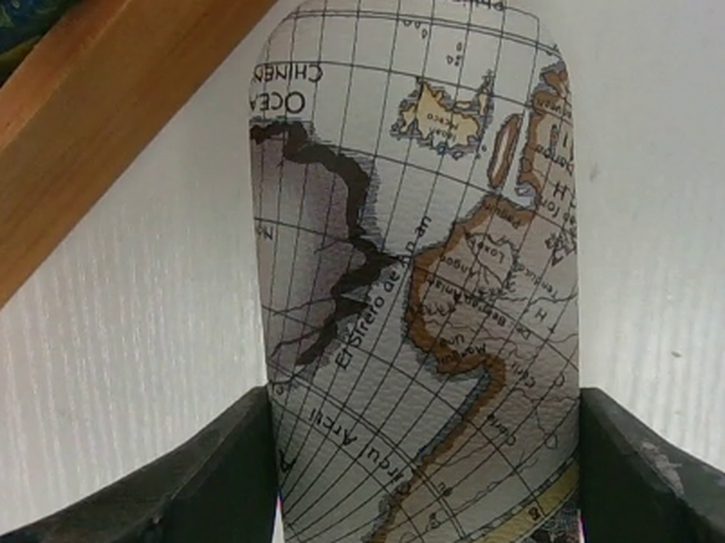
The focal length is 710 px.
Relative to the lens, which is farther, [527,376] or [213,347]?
[213,347]

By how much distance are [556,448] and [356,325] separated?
0.039 m

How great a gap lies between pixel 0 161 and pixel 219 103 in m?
0.054

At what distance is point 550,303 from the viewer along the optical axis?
122 mm

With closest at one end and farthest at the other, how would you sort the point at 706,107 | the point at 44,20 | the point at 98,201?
the point at 44,20
the point at 706,107
the point at 98,201

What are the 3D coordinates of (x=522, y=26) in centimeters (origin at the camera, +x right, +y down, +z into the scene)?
(2.7, -4.1, 11.8)

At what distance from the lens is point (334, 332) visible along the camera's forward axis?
0.122 m

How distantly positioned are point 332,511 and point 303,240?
4.5 centimetres

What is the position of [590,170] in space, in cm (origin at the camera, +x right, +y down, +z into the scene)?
(4.9, -2.2, 14.9)

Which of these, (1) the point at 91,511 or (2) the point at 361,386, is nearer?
(1) the point at 91,511

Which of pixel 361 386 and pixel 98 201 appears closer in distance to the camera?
pixel 361 386

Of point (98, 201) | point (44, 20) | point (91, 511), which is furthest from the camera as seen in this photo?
point (98, 201)

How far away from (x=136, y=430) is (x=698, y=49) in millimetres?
153

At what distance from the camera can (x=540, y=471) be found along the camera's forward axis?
0.334 feet

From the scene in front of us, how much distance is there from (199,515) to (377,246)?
0.053 m

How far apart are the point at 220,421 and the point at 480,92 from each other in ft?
0.231

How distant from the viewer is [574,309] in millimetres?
123

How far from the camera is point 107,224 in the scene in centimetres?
16.7

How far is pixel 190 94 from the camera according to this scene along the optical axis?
0.495 ft

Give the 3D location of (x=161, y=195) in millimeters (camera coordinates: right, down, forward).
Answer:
(-44, -17, 164)

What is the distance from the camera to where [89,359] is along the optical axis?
17.2 centimetres

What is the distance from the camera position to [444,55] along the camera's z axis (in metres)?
0.117

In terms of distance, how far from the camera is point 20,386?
0.176m
